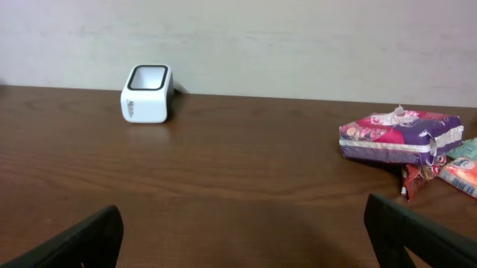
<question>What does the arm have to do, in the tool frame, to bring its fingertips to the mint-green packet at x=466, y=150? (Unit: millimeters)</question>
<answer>The fingertips will meet the mint-green packet at x=466, y=150 after a gripper-frame move of 346 mm right, 103 mm down and 250 mm forward.</answer>
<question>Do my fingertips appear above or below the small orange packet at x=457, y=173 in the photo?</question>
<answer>The fingertips appear below the small orange packet at x=457, y=173 in the photo.</answer>
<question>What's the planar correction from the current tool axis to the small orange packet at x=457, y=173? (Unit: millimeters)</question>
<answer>Aligning the claw with the small orange packet at x=457, y=173 in gripper coordinates takes 304 mm right and 117 mm down.</answer>
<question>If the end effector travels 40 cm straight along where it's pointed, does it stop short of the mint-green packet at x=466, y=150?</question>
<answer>no</answer>
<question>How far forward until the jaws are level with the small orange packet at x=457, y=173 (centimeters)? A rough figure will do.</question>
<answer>Along the gripper's pointing direction, the small orange packet at x=457, y=173 lies ahead of the fingertips by 21 cm.</answer>
